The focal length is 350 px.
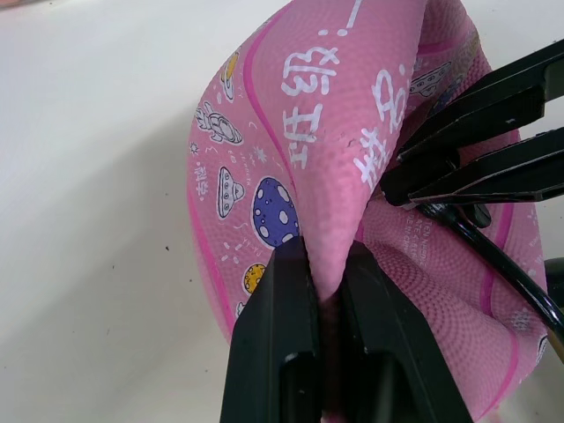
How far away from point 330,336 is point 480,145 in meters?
0.099

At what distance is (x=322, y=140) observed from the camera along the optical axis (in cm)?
7.1

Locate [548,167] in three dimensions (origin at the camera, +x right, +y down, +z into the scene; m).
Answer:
(0.077, -0.012, 0.099)

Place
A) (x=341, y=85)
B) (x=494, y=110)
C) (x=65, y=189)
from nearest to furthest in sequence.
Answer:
(x=341, y=85) < (x=494, y=110) < (x=65, y=189)

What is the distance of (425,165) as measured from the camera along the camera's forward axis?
128 mm

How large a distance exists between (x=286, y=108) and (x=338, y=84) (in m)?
0.013

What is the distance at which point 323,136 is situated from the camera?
7.1 centimetres

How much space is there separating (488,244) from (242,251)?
3.76 inches

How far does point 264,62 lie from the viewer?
8.9 cm

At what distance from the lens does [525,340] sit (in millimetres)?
117

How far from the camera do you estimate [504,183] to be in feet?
0.344

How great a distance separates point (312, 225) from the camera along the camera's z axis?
2.74 inches

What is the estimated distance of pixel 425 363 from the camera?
0.058 meters

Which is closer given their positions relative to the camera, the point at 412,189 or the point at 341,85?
the point at 341,85

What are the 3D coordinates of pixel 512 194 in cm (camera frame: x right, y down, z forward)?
(7.0, -0.5, 10.4)

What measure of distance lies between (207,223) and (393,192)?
7.2cm

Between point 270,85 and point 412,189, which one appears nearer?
point 270,85

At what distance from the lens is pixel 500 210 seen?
14.7 cm

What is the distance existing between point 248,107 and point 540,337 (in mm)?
129

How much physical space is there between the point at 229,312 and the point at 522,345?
98 mm

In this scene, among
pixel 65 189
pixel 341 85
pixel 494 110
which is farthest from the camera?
pixel 65 189

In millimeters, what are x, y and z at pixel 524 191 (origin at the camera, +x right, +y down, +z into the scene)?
(72, -5, 102)
